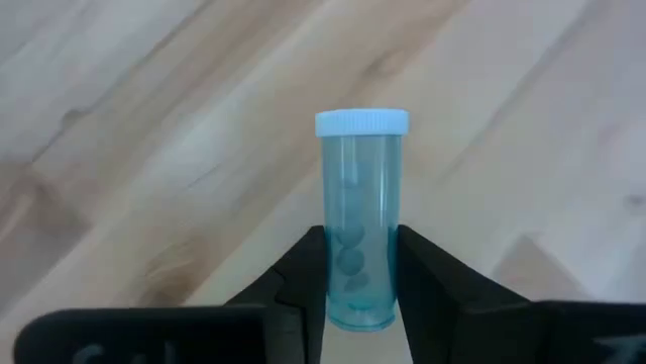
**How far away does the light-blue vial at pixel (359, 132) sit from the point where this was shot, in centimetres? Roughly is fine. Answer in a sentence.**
From the viewpoint of this photo, the light-blue vial at pixel (359, 132) is 9 cm away.

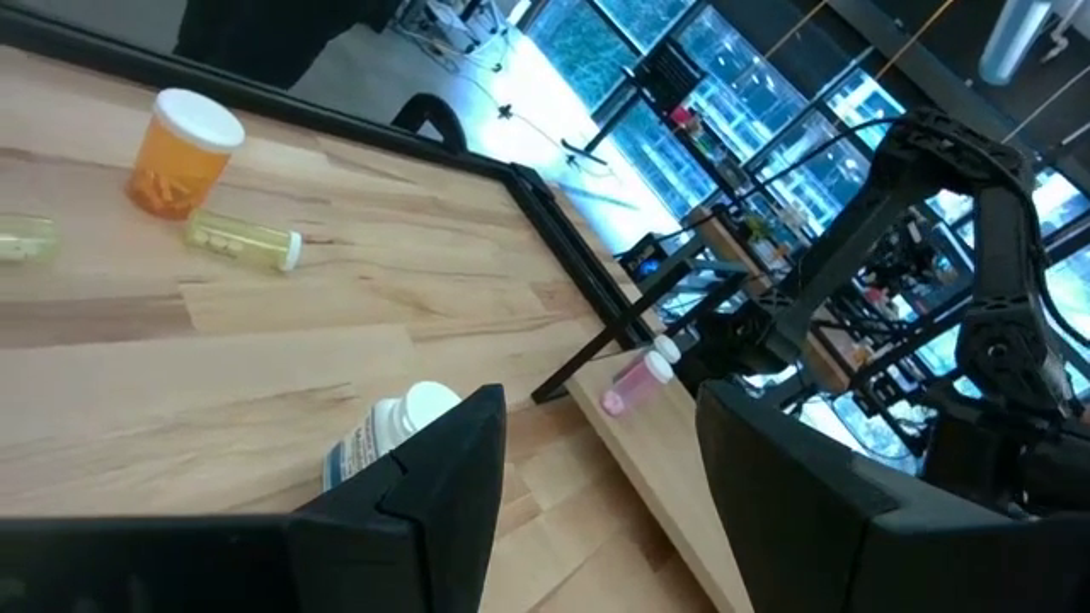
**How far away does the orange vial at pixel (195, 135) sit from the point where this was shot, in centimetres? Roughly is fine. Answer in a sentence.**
From the viewpoint of this photo, the orange vial at pixel (195, 135) is 30 cm away.

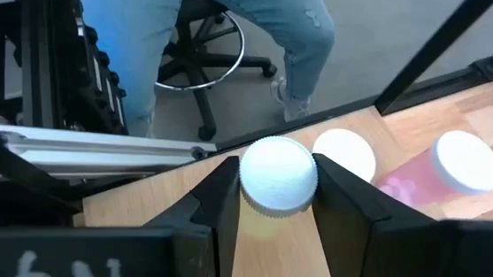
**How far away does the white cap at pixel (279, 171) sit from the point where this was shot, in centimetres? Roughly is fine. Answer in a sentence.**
From the viewpoint of this photo, the white cap at pixel (279, 171) is 9 cm away.

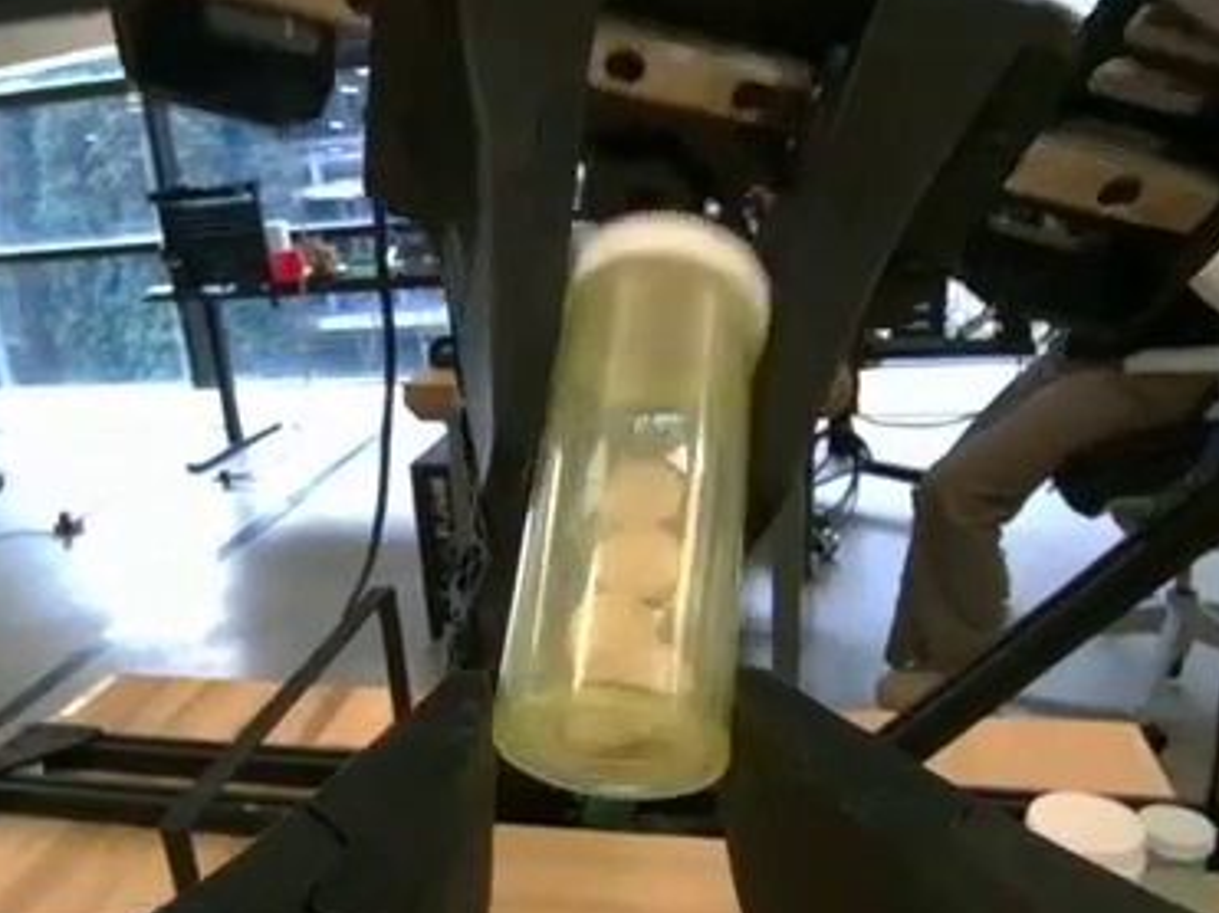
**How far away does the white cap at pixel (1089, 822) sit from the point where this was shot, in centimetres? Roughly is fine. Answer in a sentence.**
From the viewpoint of this photo, the white cap at pixel (1089, 822) is 39 cm away.

